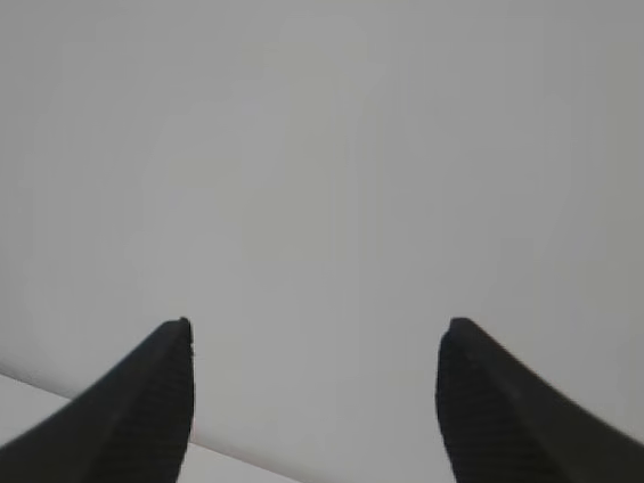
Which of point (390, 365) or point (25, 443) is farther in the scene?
point (390, 365)

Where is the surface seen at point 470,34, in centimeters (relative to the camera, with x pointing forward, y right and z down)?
(46.5, 12.4, -17.3)

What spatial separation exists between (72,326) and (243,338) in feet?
0.813

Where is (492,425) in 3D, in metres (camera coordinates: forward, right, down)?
(0.092, 0.028, 0.030)

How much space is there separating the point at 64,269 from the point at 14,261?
79 millimetres

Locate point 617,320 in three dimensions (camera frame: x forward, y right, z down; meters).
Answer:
(0.507, 0.263, 0.070)

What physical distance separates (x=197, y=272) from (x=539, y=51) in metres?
0.420

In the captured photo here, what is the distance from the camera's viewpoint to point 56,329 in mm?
747

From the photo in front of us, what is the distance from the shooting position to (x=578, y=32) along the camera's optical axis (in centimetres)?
44.2

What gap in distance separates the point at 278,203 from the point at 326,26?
0.182 metres

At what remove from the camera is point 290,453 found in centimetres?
68.6

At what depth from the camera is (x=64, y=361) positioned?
0.762 metres

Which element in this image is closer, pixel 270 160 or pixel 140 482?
pixel 140 482

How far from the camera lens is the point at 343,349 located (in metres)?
0.613

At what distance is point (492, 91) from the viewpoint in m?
0.477

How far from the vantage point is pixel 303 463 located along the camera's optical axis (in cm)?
68.3

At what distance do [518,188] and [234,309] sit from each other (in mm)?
336

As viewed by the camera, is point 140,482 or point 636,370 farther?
point 636,370

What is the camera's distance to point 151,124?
59.6cm

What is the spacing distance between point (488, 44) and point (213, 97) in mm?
266

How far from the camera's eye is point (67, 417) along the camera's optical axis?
0.081 metres
